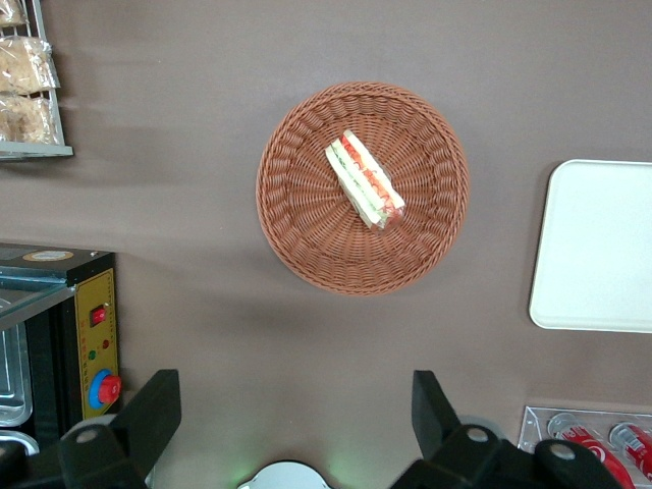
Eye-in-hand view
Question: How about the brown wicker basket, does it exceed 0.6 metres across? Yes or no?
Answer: No.

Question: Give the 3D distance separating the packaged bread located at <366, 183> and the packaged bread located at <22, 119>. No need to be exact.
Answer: About 0.48 metres.

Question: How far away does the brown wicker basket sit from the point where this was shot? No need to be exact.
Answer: About 0.60 metres.

